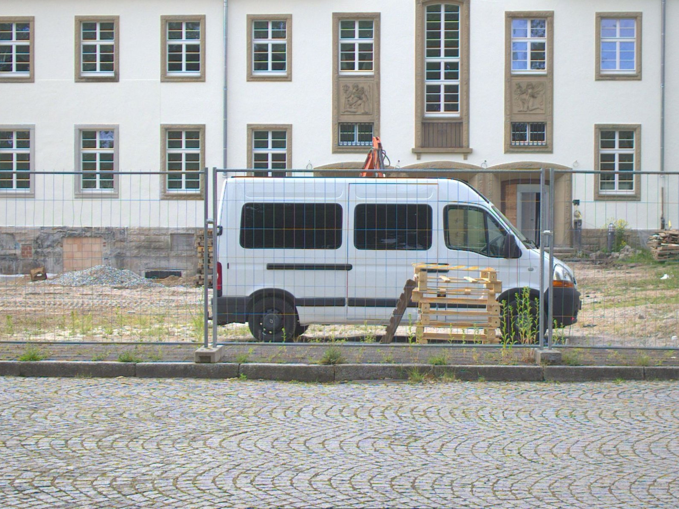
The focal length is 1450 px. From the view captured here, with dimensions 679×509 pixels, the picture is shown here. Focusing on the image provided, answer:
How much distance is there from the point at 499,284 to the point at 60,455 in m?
8.90

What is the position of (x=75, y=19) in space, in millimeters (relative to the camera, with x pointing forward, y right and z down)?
(49984, -9060, -8019)

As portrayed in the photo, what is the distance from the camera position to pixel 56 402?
12.3 m

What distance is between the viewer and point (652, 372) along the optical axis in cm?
1458

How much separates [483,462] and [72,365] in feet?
22.8

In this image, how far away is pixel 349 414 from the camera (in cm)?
1119

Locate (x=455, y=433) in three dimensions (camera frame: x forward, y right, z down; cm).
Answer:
(1044, 83, 128)

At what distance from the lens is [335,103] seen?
49.3 metres

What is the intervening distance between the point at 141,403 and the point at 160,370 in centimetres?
281

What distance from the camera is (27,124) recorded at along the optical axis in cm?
5020

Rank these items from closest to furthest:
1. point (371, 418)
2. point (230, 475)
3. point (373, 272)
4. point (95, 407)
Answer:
point (230, 475), point (371, 418), point (95, 407), point (373, 272)

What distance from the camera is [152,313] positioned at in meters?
28.9

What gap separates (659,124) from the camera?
158ft

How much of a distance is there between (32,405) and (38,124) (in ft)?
130

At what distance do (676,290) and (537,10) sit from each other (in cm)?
2061

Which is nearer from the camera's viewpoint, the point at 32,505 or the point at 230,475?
the point at 32,505

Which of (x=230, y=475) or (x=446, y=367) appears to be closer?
(x=230, y=475)

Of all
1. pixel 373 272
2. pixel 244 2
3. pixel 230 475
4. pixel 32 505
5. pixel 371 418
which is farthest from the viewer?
pixel 244 2

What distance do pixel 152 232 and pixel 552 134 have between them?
14.0 m

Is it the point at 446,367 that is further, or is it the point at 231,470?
the point at 446,367

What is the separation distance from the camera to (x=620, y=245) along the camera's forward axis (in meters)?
48.5

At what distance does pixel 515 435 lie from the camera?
10391 millimetres

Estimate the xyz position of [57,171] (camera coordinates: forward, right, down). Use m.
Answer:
(50.18, -9.72, -2.83)
